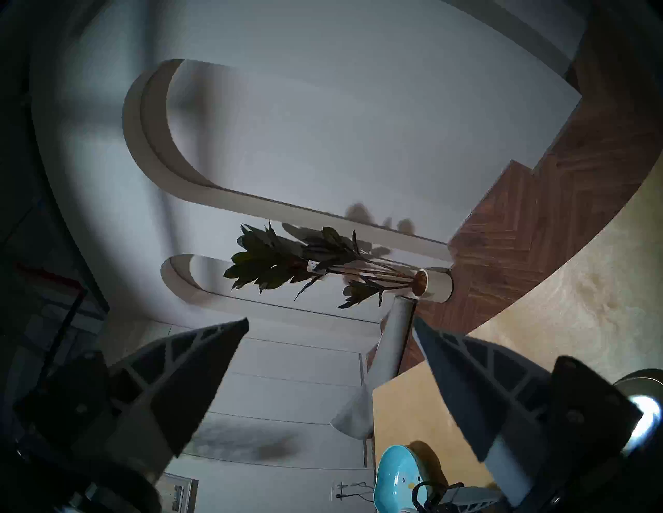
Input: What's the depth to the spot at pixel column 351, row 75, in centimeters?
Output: 97.8
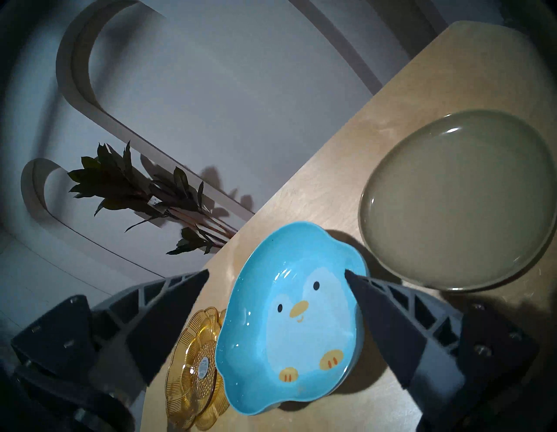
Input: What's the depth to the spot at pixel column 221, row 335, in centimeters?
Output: 28.9
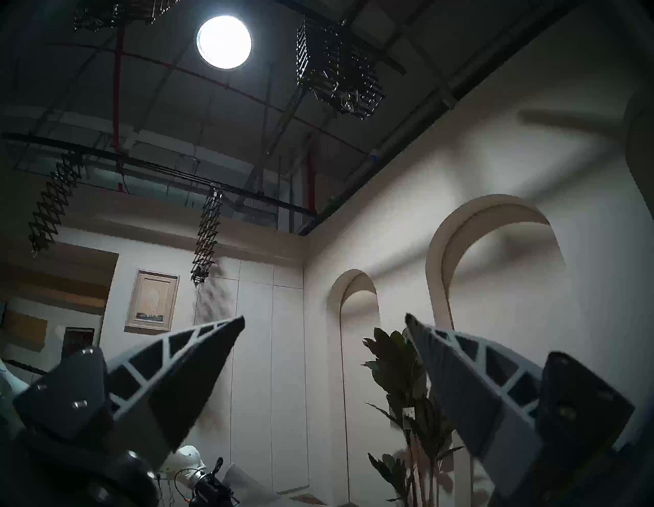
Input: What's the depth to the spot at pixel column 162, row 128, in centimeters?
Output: 385.6
